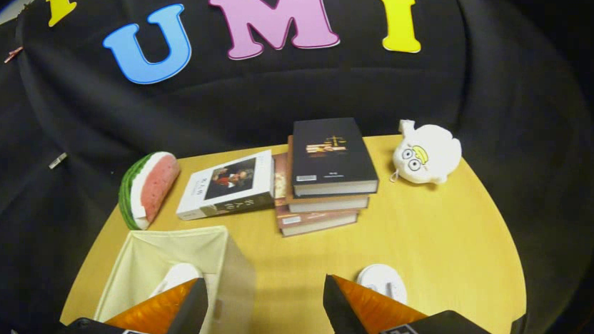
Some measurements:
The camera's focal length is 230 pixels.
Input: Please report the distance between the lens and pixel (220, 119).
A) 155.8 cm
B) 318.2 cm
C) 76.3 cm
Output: C
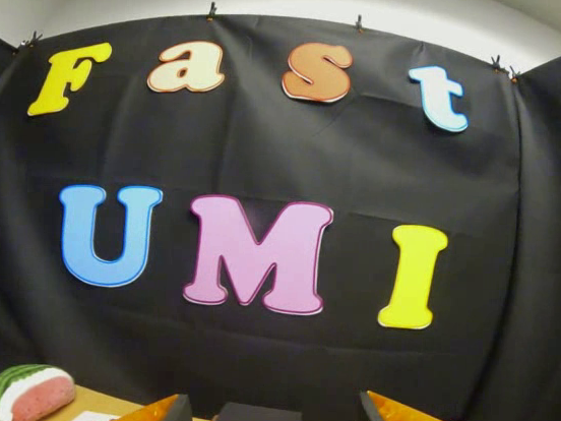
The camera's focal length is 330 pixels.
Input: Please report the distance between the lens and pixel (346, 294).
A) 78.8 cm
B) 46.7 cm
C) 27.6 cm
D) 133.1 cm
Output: A
